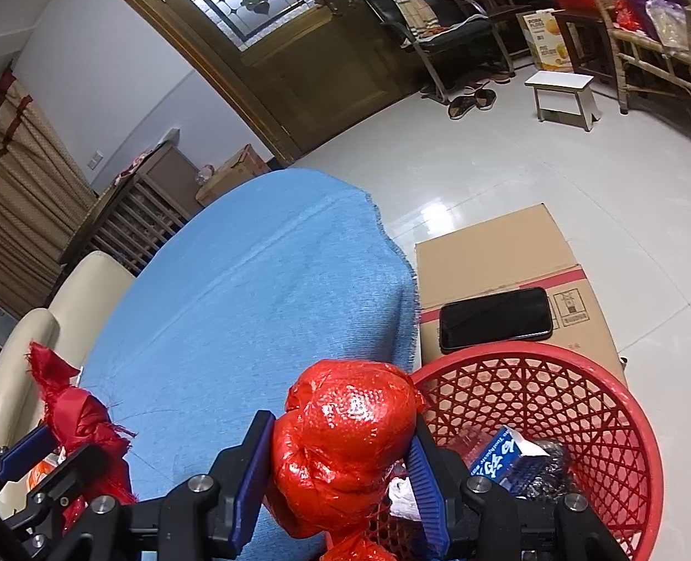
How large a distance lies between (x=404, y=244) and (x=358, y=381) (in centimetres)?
125.2

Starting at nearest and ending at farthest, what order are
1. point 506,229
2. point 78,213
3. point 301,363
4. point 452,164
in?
1. point 301,363
2. point 506,229
3. point 452,164
4. point 78,213

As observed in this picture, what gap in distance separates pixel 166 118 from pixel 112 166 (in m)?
0.663

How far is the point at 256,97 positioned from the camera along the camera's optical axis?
2302 millimetres

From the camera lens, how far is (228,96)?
87.08 inches

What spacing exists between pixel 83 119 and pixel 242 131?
1.450 m

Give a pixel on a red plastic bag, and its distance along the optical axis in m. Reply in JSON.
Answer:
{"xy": [346, 437], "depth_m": 0.089}

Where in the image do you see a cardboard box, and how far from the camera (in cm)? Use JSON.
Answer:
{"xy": [495, 250], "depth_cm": 45.9}

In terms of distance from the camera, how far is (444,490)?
0.066 m

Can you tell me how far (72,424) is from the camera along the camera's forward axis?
0.420 ft

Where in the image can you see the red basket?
(622,437)

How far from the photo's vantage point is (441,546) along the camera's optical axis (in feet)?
0.186

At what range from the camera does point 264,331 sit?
324 millimetres

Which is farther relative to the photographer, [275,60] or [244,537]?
[275,60]

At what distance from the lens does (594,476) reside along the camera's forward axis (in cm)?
19.7

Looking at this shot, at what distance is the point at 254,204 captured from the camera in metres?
0.591

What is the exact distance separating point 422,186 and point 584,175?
0.732m

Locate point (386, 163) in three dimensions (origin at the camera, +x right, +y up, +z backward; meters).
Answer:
(0.233, 0.665, -1.831)

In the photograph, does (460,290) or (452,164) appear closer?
(460,290)

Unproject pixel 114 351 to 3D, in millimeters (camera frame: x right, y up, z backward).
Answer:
(-509, -138, -609)
